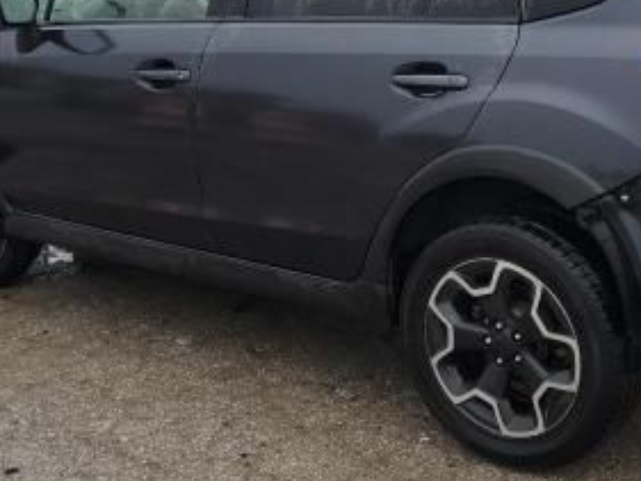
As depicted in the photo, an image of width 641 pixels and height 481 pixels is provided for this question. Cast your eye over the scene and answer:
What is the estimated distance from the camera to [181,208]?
396 centimetres

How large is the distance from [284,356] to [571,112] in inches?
65.2

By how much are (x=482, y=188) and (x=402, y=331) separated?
531mm

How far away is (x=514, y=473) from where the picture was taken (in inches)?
130

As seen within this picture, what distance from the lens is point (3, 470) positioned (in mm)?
3497

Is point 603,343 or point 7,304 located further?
point 7,304

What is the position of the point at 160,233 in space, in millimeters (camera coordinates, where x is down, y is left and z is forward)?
(-26, 546, 4091)

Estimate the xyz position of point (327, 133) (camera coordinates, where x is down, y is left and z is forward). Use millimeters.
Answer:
(-319, -21, 3451)

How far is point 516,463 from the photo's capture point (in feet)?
10.8

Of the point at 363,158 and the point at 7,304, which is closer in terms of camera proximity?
the point at 363,158

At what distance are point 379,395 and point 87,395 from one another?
0.97 metres

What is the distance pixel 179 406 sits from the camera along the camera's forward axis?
3.85 m

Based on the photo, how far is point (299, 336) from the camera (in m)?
4.37

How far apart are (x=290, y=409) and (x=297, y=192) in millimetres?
721

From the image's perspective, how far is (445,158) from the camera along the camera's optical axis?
3.17m

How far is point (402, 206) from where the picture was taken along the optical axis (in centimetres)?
332

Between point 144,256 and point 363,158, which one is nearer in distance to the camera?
point 363,158

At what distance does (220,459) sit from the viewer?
3.49m

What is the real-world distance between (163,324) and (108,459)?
1.07 meters

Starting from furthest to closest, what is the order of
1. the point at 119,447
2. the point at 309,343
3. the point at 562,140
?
the point at 309,343
the point at 119,447
the point at 562,140

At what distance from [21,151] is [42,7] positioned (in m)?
0.54

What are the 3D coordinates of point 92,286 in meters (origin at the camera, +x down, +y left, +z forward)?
(0.19, 0.95, 5.01)

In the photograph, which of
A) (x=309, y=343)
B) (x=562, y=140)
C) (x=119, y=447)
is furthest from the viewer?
(x=309, y=343)
